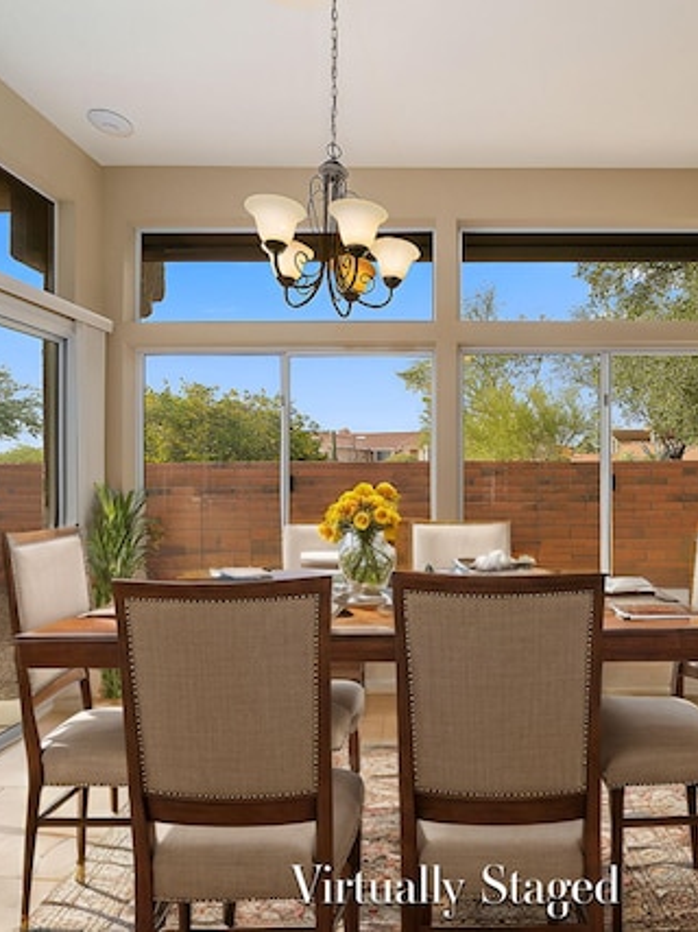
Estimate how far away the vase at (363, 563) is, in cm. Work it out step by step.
Opposite edges: (355, 530), (355, 595)
Physical span: about 20.9 cm
Apparent span = 595 - 530 = 65 px
Focal length: about 770 px
Distance from the camera = focal length * physical span / apparent span = 770 * 20.9 / 65 = 247.6 cm
